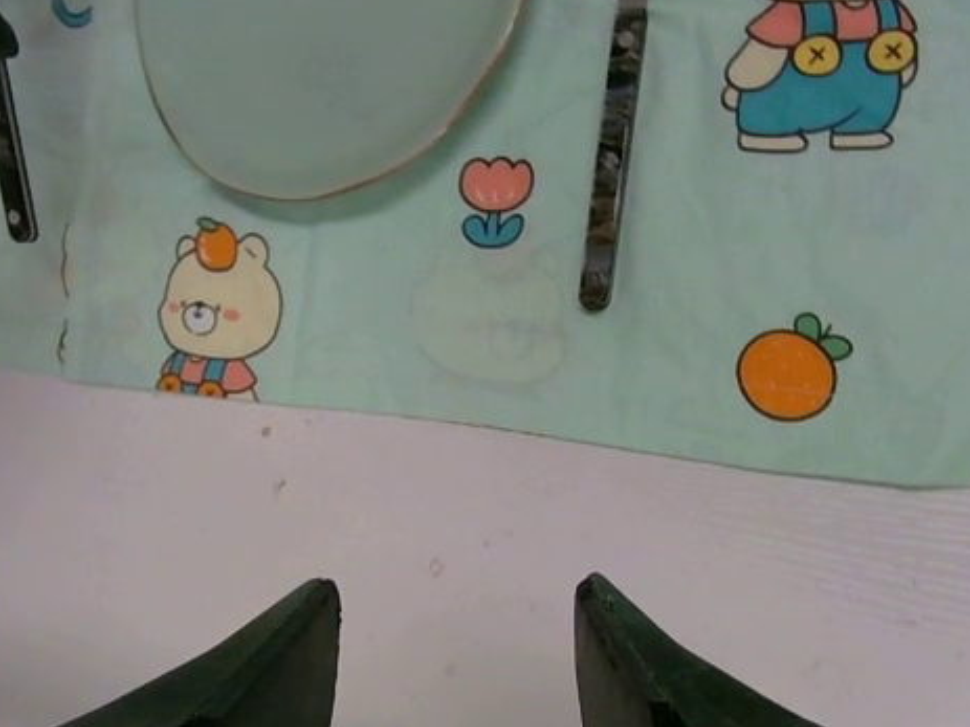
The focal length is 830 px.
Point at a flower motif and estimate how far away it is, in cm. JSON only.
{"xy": [495, 185], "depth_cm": 34.6}
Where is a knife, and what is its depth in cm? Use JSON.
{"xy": [621, 68], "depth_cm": 32.0}
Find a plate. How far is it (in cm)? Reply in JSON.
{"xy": [300, 89], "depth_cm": 37.4}
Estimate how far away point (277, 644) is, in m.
0.108
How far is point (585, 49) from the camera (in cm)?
32.8
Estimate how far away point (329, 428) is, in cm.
38.4
